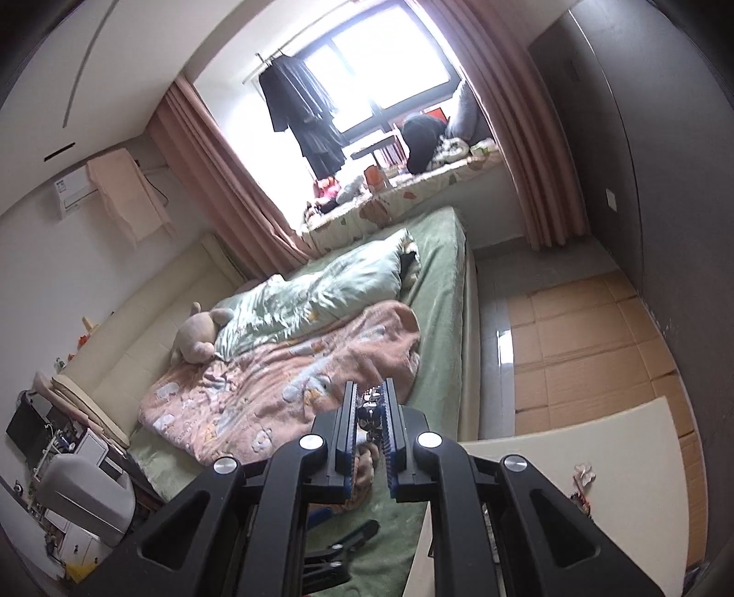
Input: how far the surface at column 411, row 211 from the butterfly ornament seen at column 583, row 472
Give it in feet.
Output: 5 feet
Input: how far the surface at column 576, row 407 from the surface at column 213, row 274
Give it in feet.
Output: 9 feet
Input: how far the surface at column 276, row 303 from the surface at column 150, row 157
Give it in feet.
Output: 8 feet
